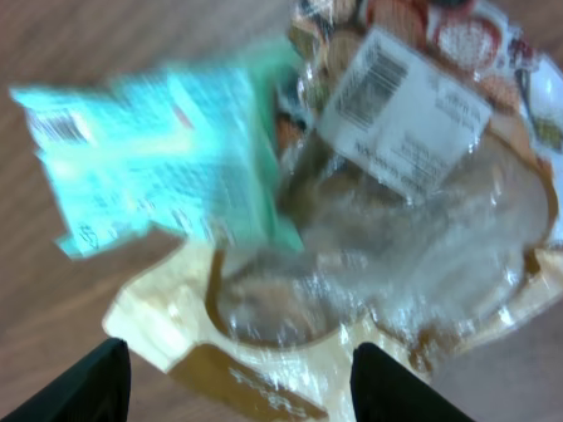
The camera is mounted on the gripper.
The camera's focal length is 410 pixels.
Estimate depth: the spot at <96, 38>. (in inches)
About 6.7in
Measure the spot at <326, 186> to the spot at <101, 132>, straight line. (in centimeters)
About 9.3cm
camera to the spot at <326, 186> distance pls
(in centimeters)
About 16.4cm
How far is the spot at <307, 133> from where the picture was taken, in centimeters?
About 15.4cm
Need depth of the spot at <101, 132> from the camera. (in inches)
About 6.2in
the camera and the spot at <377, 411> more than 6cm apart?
Yes
